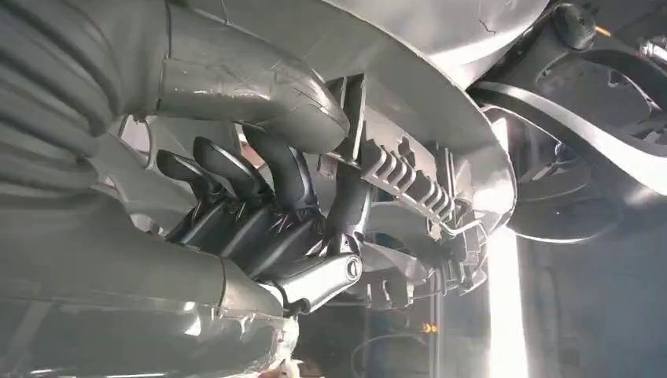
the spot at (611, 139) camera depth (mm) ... 230
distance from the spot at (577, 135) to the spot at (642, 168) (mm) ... 48
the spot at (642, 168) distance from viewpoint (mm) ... 230
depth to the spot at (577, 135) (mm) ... 232
